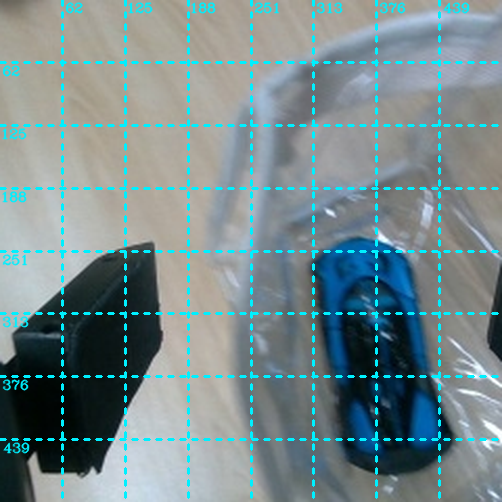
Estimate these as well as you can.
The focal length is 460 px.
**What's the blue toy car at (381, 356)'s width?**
2.5 in

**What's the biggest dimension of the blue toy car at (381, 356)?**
5.9 in

